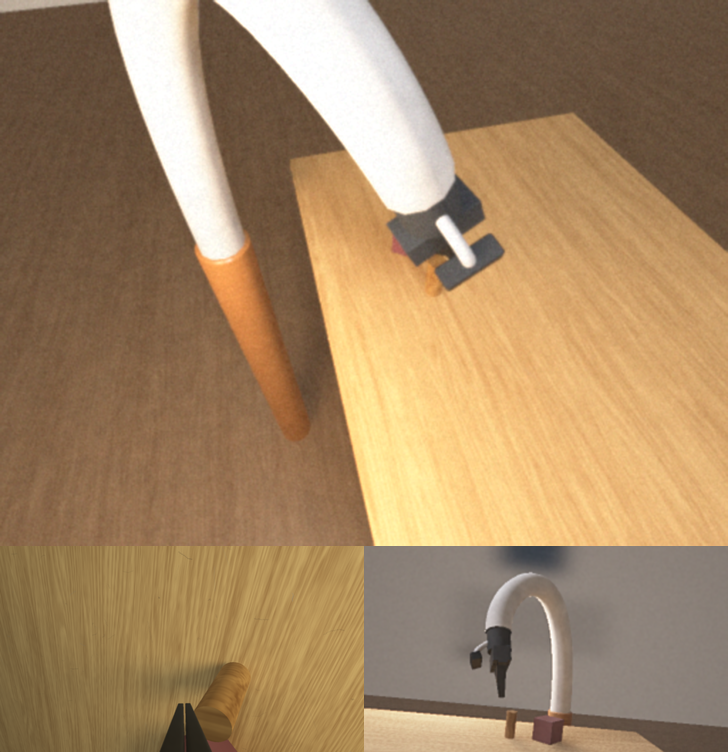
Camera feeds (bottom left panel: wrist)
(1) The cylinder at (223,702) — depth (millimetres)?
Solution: 142 mm
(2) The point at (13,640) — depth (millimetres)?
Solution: 327 mm
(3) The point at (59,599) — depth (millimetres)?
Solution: 256 mm
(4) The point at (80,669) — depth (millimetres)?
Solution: 284 mm
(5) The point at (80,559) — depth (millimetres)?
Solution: 222 mm
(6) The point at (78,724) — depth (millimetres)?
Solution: 334 mm
